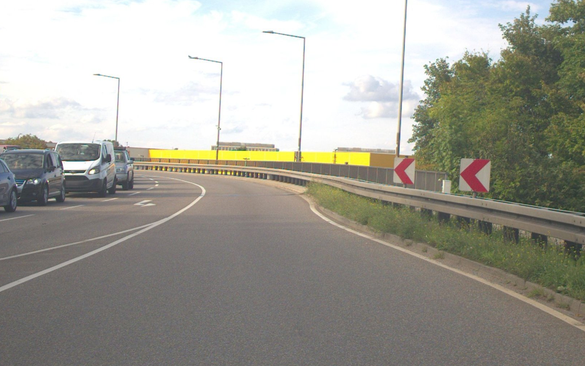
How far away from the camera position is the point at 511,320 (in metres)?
11.4

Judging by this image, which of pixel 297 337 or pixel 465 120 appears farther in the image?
pixel 465 120

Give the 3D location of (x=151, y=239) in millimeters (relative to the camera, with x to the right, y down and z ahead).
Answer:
(-2413, 963, 21155)

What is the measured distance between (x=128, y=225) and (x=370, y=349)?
16.6m

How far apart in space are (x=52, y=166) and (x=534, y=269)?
25.2 metres

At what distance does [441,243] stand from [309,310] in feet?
23.6

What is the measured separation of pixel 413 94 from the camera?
163 ft

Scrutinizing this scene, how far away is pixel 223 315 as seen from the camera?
1139cm

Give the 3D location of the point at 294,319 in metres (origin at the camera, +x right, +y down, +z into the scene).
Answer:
(0.02, 1.23, 11.20)

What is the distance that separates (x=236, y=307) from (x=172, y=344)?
232 centimetres

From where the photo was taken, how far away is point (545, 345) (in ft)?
32.4

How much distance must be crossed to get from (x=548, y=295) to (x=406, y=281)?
223 cm

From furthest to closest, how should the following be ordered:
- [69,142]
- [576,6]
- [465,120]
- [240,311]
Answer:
[576,6] → [69,142] → [465,120] → [240,311]

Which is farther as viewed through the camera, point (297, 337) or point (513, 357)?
point (297, 337)

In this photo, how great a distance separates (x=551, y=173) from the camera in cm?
3331

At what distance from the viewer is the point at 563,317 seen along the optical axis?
11620mm

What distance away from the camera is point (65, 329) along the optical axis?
1035cm

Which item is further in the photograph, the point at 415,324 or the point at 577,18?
the point at 577,18

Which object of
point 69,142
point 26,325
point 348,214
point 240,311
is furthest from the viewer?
point 69,142

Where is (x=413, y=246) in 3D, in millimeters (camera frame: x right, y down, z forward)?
(1941, 1010, 19797)

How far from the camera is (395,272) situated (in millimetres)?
15799

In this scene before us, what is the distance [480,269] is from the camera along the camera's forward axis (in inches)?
630

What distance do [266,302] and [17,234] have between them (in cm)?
1108
